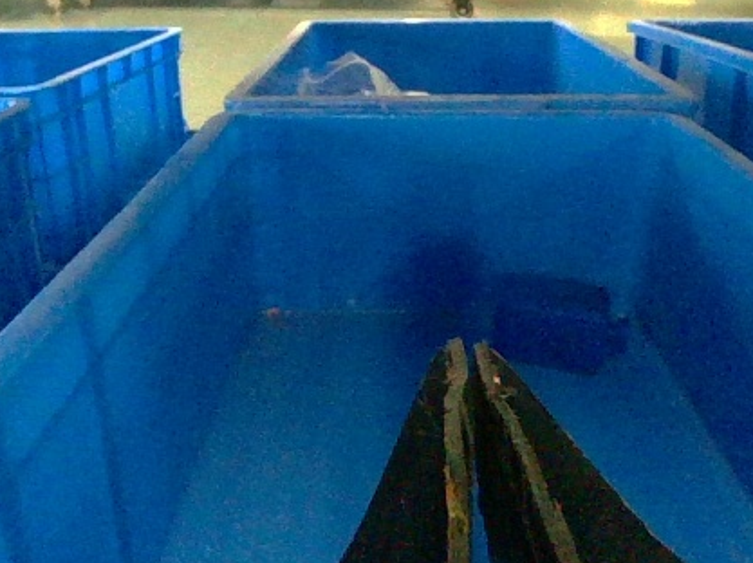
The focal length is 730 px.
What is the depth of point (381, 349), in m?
0.503
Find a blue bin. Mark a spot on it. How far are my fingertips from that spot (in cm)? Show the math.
Where the fingertips would meet: pixel (461, 381), depth ≈ 10.0 cm
Blue bin: pixel (553, 53), depth ≈ 92.3 cm
Ahead = object depth - fingertip depth = 92.3 - 10.0 = 82.3 cm
Right of the fingertips ≈ 18.7 cm
Down from the fingertips ≈ -23.0 cm
Straight-line distance = √(ahead² + right² + down²) = √(82.3² + 18.7² + (-23.0)²) = 87.5 cm
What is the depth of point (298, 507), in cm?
37.5
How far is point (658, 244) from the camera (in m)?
0.494
